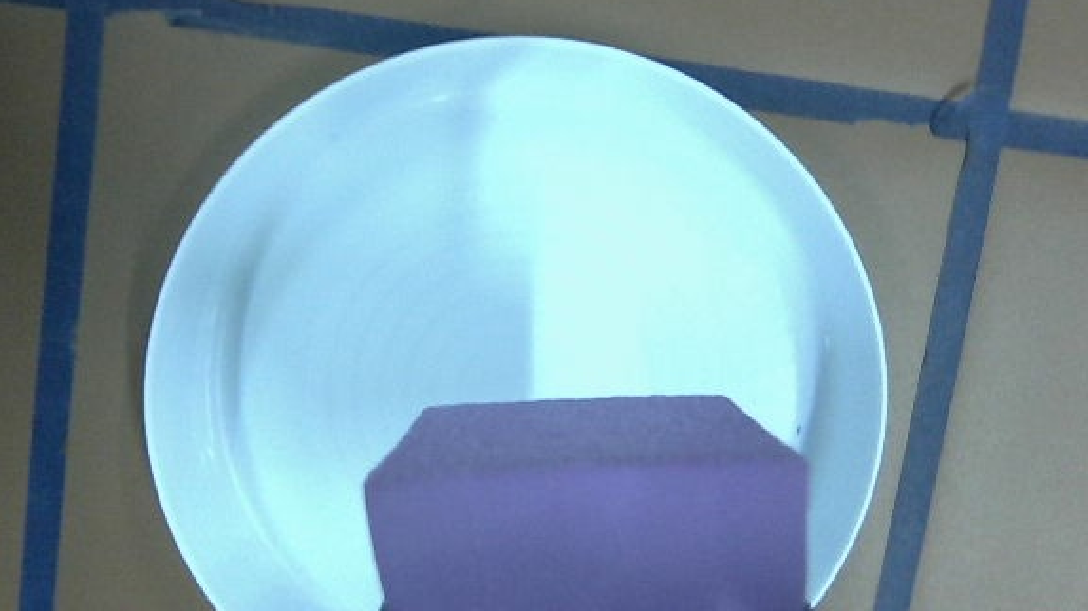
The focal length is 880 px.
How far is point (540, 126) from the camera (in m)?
0.230
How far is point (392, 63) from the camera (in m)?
0.220
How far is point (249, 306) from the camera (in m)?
0.234
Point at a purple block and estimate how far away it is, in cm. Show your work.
Position in the image: (593, 560)
Edge pixels: (378, 564), (804, 564)
Apparent span = 804 - 378 = 426 px
True span ≈ 5.8 cm
Distance from the camera = focal length × true span / apparent span = 880 × 5.8 / 426 = 12.0 cm
